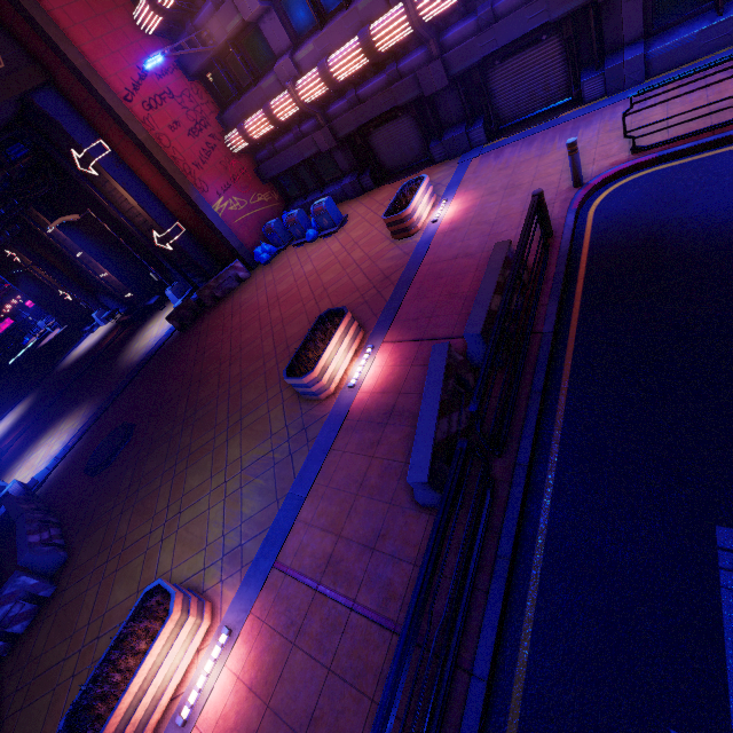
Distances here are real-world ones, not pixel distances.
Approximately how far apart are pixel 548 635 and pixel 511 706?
78cm

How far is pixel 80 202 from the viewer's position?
18922 millimetres

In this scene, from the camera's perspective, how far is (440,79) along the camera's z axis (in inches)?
468

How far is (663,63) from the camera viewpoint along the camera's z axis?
32.1 feet

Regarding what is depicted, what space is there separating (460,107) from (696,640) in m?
14.9

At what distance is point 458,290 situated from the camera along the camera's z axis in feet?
27.5

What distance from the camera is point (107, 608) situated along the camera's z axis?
756cm

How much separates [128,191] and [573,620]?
19692 millimetres

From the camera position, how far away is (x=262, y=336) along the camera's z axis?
12.2 metres

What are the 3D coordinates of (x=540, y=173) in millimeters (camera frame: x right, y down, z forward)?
(4668, -5192, 9859)

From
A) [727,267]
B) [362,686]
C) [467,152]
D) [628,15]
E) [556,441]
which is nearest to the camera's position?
[362,686]

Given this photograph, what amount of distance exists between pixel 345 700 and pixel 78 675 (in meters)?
5.88

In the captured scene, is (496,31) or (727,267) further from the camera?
(496,31)

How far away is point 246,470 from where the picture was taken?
812cm

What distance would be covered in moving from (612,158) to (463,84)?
635 centimetres

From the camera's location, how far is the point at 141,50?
1403 cm

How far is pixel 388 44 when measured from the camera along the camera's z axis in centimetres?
1145

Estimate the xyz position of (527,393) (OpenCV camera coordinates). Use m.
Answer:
(2.54, 0.42, 5.79)

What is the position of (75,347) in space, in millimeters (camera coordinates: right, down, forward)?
(-22729, -1474, 28578)

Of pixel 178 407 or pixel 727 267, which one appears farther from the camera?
pixel 178 407

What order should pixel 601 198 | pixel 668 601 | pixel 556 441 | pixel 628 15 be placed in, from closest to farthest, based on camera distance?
pixel 668 601 < pixel 556 441 < pixel 601 198 < pixel 628 15

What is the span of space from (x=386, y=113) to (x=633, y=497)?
14.8 m

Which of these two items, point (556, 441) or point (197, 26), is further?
point (197, 26)
